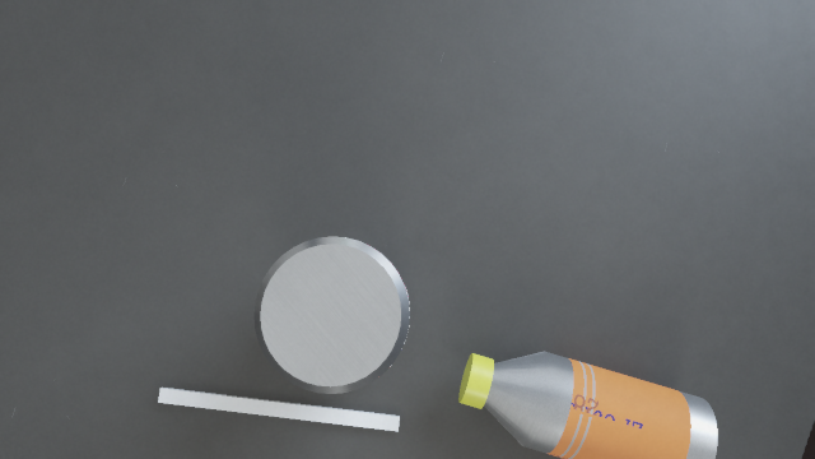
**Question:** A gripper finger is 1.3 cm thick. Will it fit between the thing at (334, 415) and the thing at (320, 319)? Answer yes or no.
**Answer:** Yes

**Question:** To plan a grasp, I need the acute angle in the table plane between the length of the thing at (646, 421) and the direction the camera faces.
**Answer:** About 73 deg

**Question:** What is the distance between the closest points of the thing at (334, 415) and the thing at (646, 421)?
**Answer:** About 4.3 cm

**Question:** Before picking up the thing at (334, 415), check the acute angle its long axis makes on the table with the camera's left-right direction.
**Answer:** About 7 deg

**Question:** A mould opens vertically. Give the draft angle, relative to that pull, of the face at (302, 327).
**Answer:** About 90 deg

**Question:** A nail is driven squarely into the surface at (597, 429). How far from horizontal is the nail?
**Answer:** About 84 deg

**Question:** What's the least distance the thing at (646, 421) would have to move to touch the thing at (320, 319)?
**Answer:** About 4.2 cm

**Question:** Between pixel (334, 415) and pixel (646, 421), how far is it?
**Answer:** About 18.5 cm

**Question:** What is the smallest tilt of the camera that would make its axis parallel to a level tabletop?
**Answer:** About 84 deg

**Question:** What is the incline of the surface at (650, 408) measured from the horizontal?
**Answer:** About 33 deg

